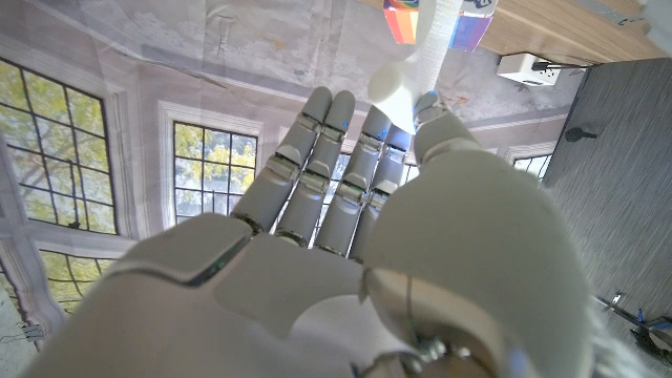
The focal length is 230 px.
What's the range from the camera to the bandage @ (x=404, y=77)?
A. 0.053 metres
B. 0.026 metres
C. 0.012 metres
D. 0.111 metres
D.
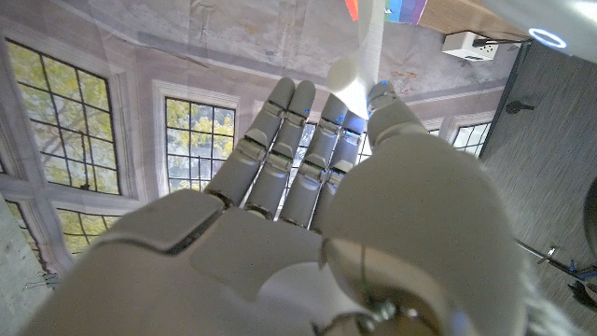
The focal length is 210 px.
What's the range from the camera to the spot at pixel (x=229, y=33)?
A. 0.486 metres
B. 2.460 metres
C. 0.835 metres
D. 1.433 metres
A.
